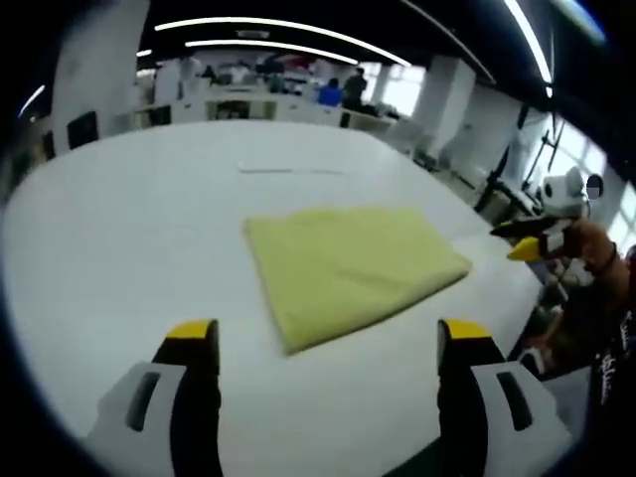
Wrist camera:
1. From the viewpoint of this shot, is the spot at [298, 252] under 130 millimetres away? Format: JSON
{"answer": false}
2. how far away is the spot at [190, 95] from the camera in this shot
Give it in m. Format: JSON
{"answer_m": 1.488}
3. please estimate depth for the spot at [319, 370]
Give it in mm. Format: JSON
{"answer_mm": 175}
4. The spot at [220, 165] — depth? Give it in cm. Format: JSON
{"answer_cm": 45.4}
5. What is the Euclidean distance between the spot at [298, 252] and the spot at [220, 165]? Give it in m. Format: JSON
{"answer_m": 0.338}
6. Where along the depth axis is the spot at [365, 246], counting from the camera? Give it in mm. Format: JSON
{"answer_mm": 332}
